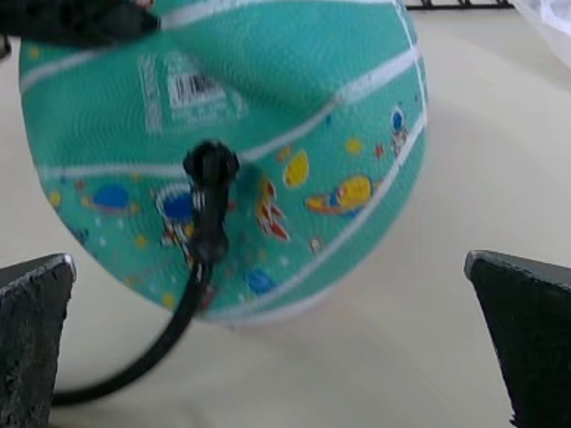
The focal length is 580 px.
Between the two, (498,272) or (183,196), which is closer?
(498,272)

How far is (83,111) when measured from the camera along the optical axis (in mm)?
242

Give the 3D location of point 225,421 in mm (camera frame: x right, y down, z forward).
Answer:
(-25, 89, 242)

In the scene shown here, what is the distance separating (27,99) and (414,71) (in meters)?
0.165

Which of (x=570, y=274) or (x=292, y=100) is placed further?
(x=292, y=100)

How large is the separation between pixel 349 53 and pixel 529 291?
0.462ft

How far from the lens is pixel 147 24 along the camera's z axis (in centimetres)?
23.7

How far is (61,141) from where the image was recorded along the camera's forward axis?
24.2 cm

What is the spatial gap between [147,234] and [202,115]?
54mm

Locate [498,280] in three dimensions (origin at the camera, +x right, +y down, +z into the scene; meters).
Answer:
(0.035, 0.011, 0.098)

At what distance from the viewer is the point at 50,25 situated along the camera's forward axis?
0.775 ft

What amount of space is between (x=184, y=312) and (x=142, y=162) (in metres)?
0.068

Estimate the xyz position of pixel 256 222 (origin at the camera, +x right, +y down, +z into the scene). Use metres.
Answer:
(-0.012, 0.003, 0.227)

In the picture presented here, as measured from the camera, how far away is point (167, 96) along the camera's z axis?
240mm

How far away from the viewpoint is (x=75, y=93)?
0.243 meters

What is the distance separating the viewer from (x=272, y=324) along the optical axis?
0.273 meters

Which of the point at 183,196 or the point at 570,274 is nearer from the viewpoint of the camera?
the point at 570,274

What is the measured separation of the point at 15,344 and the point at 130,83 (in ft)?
0.617

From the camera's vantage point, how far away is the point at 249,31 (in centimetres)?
21.7

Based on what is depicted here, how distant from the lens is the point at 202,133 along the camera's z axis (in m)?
0.236

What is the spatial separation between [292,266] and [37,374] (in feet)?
0.502
